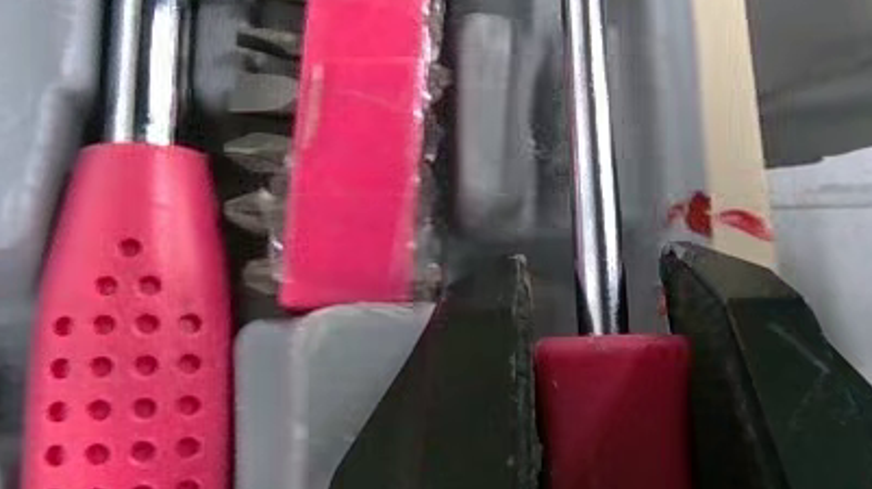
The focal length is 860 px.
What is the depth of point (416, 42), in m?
0.11
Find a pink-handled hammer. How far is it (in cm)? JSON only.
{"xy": [148, 327], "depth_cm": 9.8}
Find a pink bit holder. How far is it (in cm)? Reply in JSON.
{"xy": [359, 129], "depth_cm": 10.7}
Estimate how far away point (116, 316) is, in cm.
9.6
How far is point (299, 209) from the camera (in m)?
0.10
